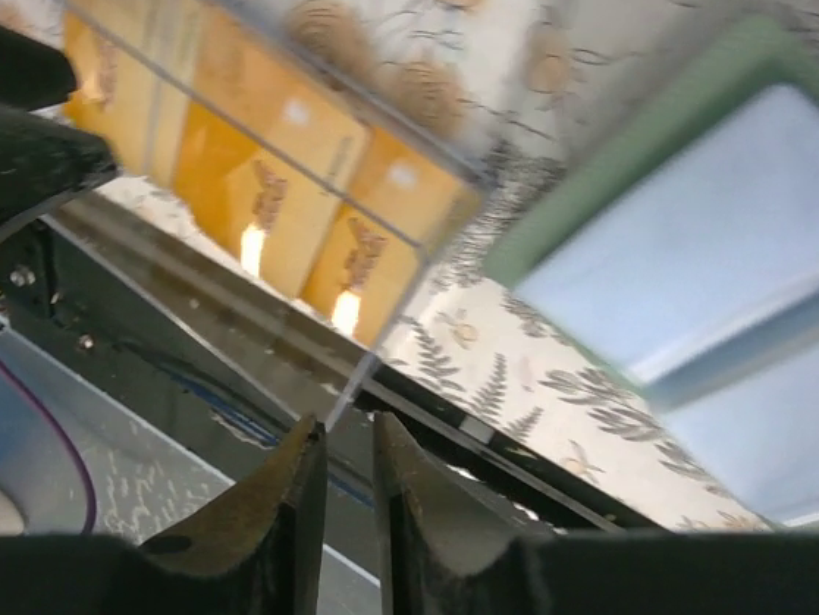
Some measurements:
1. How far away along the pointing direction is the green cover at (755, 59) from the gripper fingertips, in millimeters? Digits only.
72
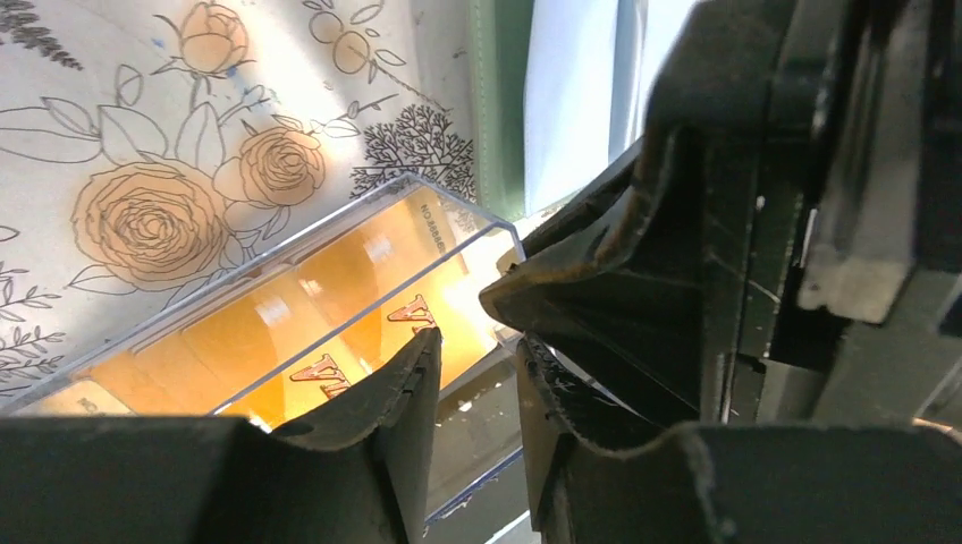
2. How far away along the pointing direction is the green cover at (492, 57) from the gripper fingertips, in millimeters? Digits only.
78
